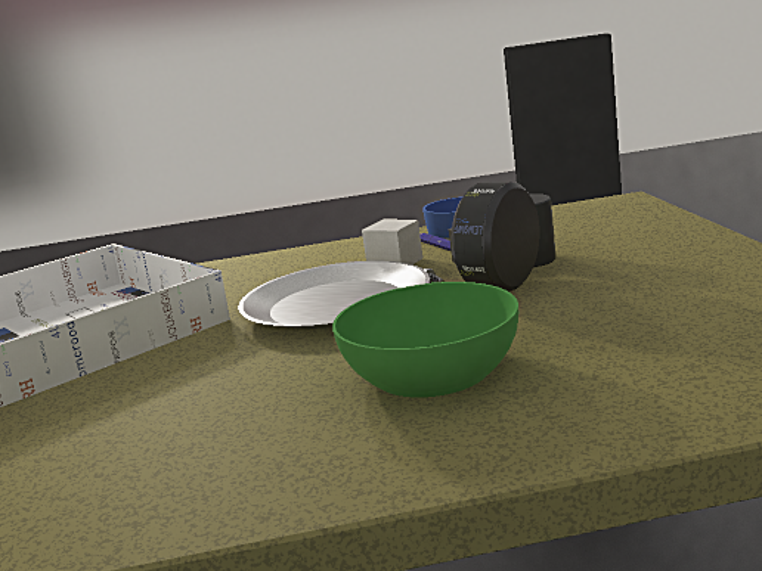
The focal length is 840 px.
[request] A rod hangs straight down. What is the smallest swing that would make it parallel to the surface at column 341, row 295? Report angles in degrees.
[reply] 90°.
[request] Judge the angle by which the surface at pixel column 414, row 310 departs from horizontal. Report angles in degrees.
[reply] 68°.
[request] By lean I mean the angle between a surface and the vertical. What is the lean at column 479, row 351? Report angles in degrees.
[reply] 13°.
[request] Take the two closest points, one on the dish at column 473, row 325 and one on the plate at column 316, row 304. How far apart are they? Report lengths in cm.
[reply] 3.8 centimeters.
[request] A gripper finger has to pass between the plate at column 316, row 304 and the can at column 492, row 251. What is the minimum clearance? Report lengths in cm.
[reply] 2.7 centimeters.
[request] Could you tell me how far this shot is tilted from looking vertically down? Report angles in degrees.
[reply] 72°.
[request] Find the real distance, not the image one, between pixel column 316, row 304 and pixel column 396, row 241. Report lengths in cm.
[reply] 10.4 centimeters.
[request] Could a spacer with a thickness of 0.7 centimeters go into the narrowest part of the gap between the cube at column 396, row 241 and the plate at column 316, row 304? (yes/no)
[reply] Yes.
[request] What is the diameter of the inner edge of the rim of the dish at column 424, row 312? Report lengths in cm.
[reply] 11.2 centimeters.
